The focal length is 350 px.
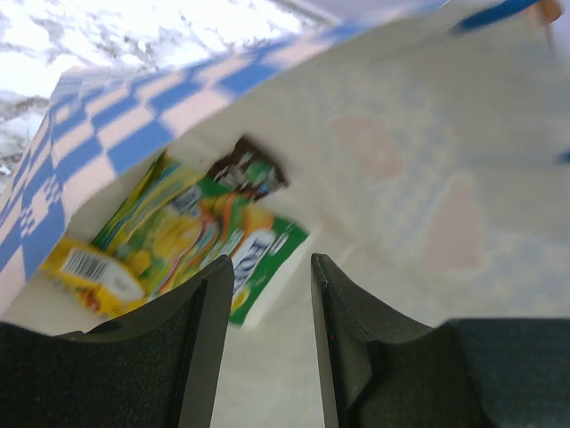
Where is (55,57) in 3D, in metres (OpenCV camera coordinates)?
(-0.233, -0.161, 0.345)

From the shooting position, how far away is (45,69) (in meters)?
0.338

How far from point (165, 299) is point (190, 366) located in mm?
20

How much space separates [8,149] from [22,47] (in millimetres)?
104

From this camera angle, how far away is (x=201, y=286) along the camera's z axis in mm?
103

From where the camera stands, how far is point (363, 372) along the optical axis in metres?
0.054

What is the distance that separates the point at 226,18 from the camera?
495 mm

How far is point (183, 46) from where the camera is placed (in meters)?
0.441

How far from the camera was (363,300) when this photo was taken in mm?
92

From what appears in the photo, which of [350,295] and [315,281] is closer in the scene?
[350,295]

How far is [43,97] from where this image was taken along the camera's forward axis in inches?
13.07

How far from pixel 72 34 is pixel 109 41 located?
0.118 feet

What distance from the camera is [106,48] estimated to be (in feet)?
1.244

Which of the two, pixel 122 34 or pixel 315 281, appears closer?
pixel 315 281

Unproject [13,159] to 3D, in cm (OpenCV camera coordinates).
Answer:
(-24.5, -5.3, 30.8)

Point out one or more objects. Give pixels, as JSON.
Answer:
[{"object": "cream bag wall", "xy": [427, 178]}, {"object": "yellow-green packet", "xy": [178, 241]}]
